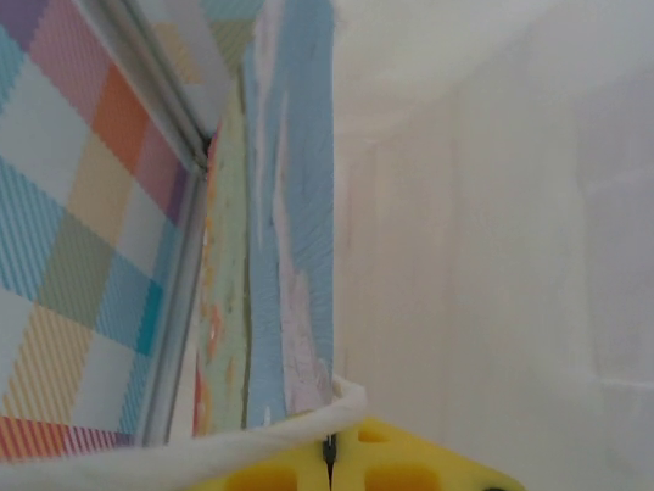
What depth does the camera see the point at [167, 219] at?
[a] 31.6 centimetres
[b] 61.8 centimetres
b
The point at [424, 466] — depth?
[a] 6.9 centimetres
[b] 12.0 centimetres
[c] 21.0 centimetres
a
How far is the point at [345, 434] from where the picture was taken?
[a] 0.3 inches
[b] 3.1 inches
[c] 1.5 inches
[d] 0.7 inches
b
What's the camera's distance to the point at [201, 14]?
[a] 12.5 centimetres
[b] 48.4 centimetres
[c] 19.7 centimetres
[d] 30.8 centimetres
b
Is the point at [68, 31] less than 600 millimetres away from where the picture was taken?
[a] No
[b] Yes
b
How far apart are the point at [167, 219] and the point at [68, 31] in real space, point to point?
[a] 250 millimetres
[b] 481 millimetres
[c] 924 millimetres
a
